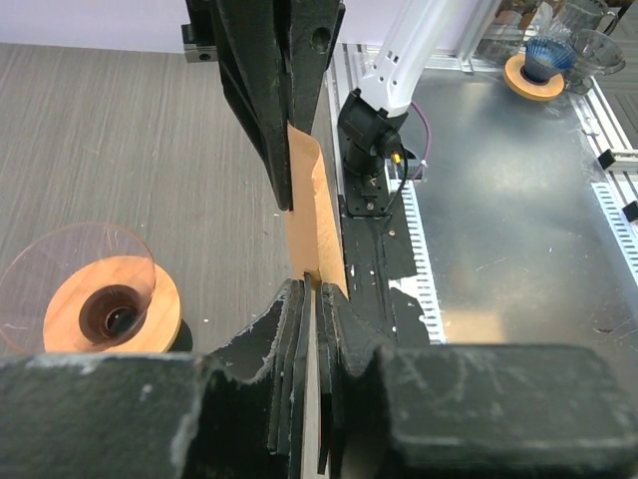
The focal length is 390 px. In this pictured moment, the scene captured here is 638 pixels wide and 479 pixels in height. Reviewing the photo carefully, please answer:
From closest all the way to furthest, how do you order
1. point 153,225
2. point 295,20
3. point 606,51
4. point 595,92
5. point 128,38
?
point 295,20 → point 153,225 → point 128,38 → point 606,51 → point 595,92

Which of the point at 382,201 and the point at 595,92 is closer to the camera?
the point at 382,201

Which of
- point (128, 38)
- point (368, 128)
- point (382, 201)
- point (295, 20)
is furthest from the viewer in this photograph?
point (128, 38)

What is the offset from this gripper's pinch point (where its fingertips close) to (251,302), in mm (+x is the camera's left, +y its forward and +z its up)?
(89, 378, -64)

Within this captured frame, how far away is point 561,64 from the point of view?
2.472ft

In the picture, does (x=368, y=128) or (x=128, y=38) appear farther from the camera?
(x=128, y=38)

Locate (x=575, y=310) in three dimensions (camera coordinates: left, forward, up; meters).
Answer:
(-0.381, 0.578, -0.103)

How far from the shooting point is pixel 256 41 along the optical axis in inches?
5.98

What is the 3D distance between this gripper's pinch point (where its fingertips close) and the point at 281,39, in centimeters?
10.1

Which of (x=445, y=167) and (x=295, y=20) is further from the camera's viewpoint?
(x=445, y=167)

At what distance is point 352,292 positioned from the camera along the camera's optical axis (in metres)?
0.549

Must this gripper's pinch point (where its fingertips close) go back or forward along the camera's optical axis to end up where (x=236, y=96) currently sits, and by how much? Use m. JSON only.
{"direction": "forward", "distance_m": 0.051}

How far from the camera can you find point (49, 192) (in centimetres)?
56.8

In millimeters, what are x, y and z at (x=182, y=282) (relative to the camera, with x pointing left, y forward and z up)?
(186, 529, -56)

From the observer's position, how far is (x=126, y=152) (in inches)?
24.22

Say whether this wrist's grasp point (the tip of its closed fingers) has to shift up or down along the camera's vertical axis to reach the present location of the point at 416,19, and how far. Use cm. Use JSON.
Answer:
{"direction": "up", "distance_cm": 26.6}

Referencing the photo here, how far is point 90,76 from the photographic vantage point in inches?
26.82

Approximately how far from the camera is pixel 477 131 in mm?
728

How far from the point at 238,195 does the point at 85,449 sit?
591 mm

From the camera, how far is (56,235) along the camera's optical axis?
1.042 feet

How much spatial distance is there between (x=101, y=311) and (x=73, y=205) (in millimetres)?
269

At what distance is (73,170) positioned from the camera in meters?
0.589

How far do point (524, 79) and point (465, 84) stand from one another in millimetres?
116

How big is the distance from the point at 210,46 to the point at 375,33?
2.249ft

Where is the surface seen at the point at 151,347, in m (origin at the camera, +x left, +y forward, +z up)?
(0.152, 0.350, -0.095)

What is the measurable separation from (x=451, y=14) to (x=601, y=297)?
18.60 inches

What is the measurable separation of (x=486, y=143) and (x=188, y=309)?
0.586 m
